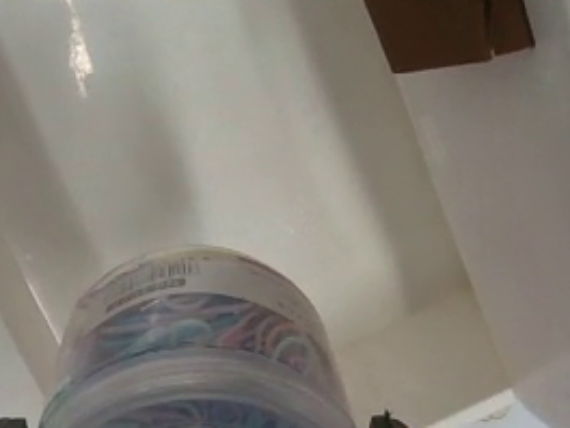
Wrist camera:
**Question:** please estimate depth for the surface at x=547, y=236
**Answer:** 0.180 meters.

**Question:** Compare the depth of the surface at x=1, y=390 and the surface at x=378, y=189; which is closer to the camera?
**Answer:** The surface at x=1, y=390.

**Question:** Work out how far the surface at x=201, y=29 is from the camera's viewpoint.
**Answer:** 0.273 meters.

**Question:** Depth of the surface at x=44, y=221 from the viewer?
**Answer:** 0.269 meters.

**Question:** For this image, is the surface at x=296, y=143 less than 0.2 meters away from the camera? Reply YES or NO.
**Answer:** NO.

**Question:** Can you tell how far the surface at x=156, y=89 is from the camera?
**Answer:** 0.272 meters.

